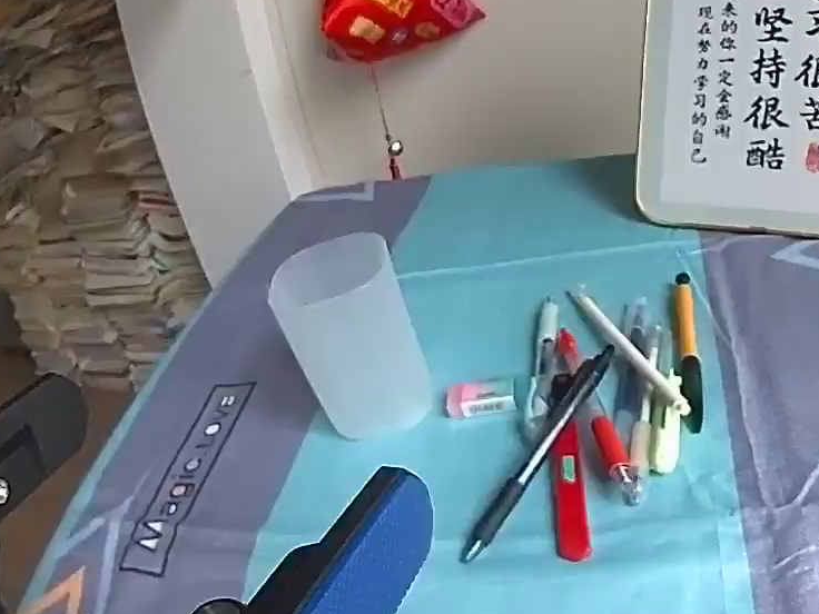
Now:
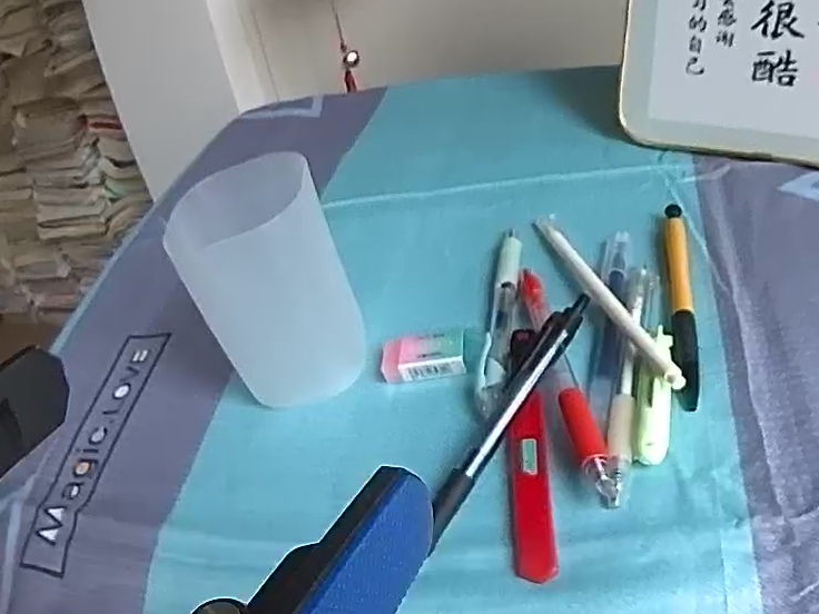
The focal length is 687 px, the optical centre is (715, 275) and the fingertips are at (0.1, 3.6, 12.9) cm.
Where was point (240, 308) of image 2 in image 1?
[329, 358]
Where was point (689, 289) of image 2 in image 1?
[695, 340]
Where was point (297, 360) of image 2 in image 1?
[376, 401]
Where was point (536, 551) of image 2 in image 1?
[574, 538]
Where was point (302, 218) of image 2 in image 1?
[382, 286]
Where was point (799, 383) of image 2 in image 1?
[784, 409]
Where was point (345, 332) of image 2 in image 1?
[415, 378]
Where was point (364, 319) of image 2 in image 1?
[429, 368]
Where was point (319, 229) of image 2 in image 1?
[395, 295]
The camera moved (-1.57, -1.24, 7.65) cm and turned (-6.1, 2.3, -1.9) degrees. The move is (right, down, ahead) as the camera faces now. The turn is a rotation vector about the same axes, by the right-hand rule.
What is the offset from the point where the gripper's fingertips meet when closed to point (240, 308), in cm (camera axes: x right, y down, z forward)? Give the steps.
In image 1: (329, 358)
Lens distortion: too large to triangulate
Depth by eye ≈ 22.9 cm
Right of the camera ≈ -19.1 cm
Down from the camera ≈ 1.3 cm
Offset = (right, down, depth) - fingertips = (-19.1, 1.3, 22.9) - (0.1, 3.6, 12.9) = (-19.2, -2.3, 10.0) cm
Between the fingers? no
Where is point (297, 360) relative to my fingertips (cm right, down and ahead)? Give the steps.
In image 1: (376, 401)
Lens distortion: too large to triangulate
Depth by eye ≈ 25.7 cm
Right of the camera ≈ -18.1 cm
Down from the camera ≈ 3.7 cm
Offset = (right, down, depth) - fingertips = (-18.1, 3.7, 25.7) - (0.1, 3.6, 12.9) = (-18.2, 0.1, 12.8) cm
Between the fingers? no
